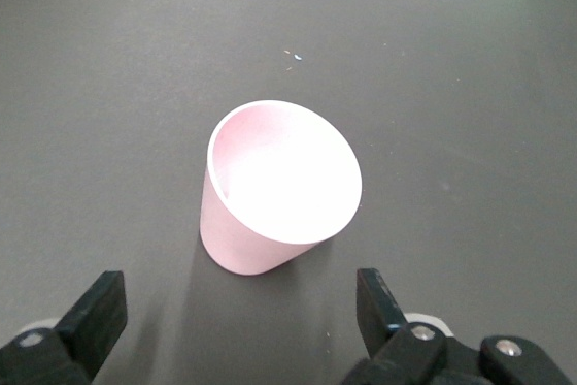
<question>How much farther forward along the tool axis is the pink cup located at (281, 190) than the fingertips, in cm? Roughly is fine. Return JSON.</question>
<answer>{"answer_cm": 8}</answer>
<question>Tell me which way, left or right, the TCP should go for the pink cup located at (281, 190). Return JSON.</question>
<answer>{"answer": "right"}</answer>
